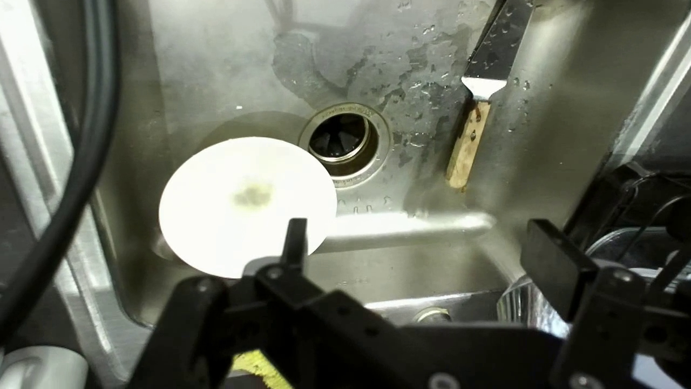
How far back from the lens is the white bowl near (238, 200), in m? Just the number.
0.433

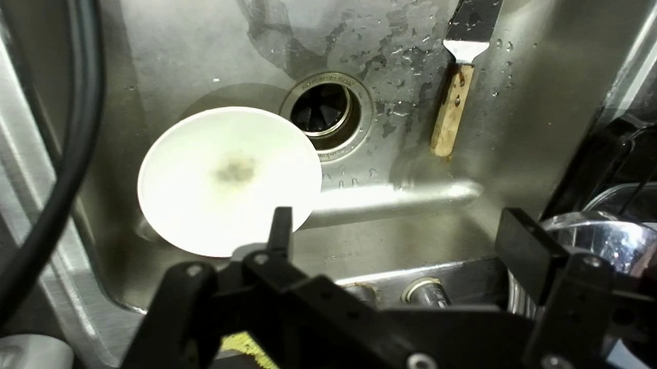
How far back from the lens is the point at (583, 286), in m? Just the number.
0.096

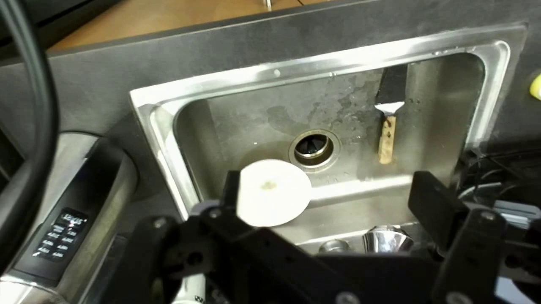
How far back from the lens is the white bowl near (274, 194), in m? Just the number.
0.678

